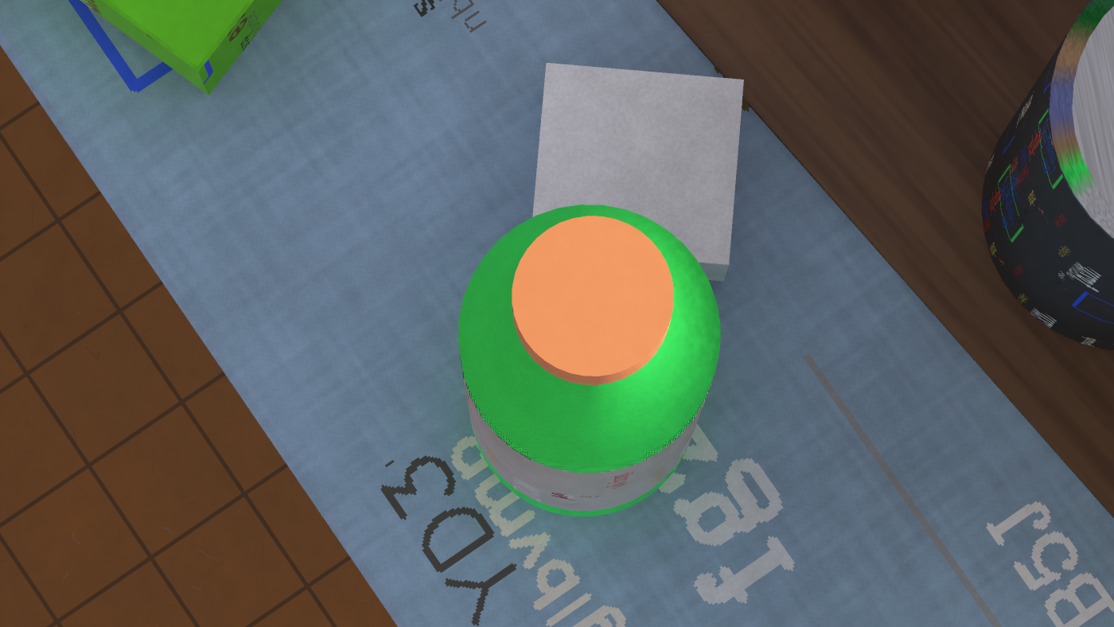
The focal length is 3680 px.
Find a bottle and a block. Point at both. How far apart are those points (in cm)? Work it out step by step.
Bottle: at (587, 357), depth ≈ 67.7 cm
Block: at (644, 150), depth ≈ 82.8 cm
Difference across the image ≈ 4.7 cm
Depth difference = 82.8 − 67.7 = 15.1 cm
Straight-line distance = √(difference across the image² + depth difference²) = √(4.7² + 15.1²) = 15.8 cm
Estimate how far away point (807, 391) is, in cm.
84.5
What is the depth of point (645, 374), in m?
0.70
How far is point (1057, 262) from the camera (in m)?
0.78
